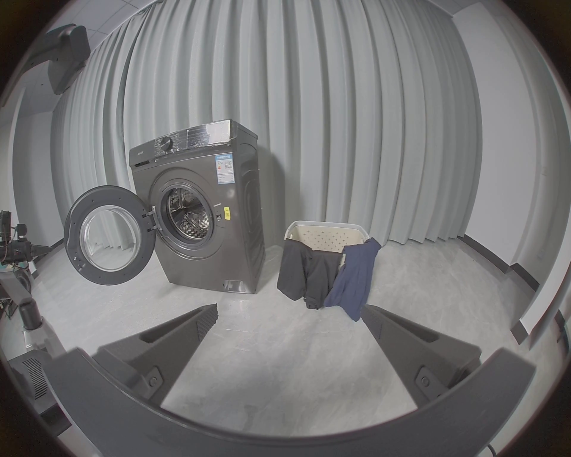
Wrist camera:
estimated 3D distance, pixel x=316, y=188 to the basket at x=327, y=235: 0.36 metres.
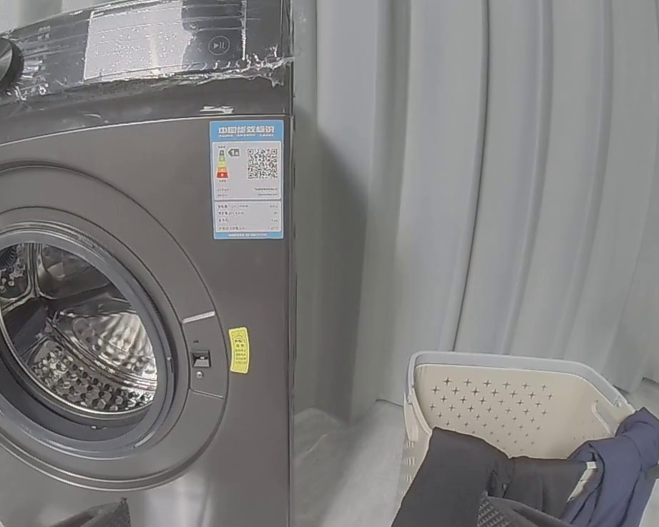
estimated 3D distance, the washing machine at x=98, y=341 to pixel x=609, y=395: 0.99 metres.
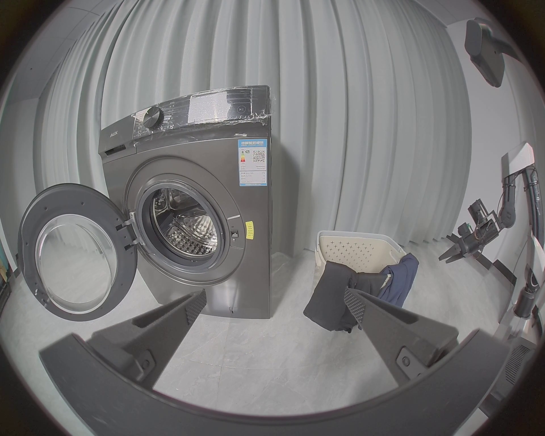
estimated 3D distance, the shiny drum at x=188, y=224 to pixel x=279, y=202: 0.55 metres.
